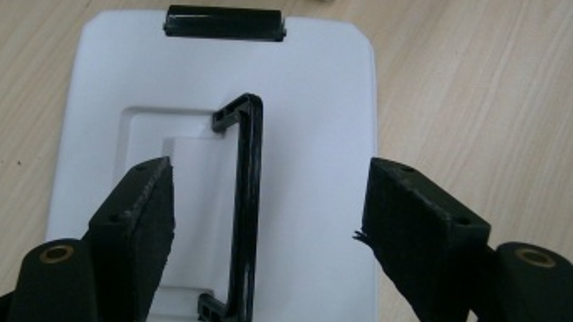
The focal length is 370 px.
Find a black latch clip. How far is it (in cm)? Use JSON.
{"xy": [223, 22], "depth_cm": 20.8}
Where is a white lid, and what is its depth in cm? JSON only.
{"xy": [319, 84], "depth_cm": 20.2}
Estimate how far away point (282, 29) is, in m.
0.207
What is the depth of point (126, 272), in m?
0.072
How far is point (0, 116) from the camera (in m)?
0.232
